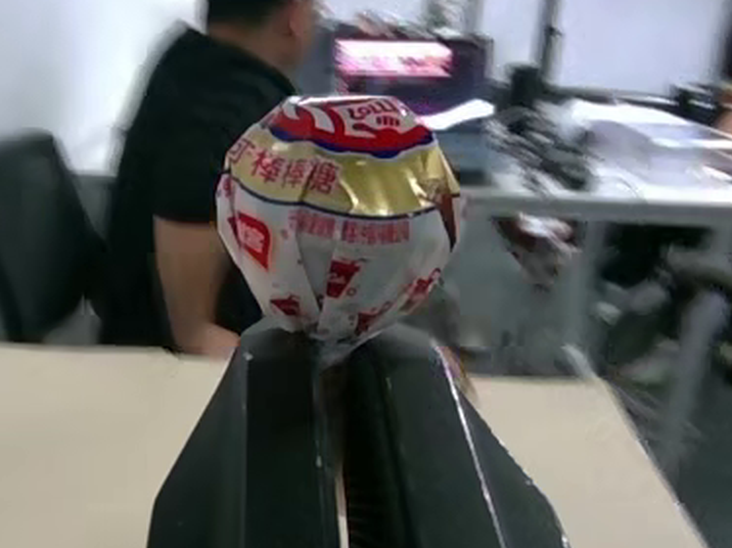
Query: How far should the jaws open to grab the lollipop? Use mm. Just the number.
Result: 26
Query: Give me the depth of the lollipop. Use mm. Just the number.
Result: 78
